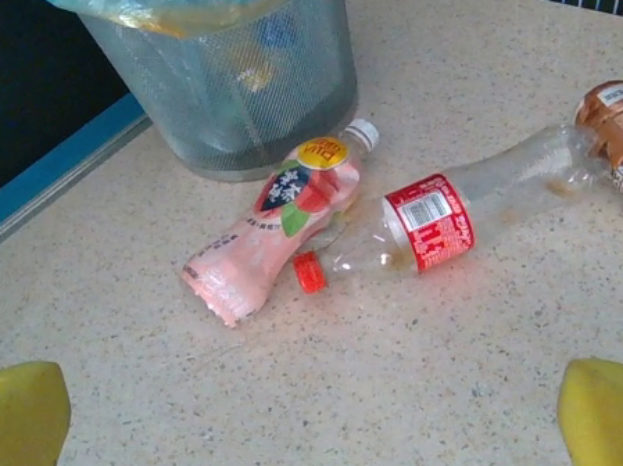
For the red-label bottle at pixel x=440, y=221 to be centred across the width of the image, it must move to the left.
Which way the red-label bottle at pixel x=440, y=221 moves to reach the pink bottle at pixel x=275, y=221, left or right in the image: left.
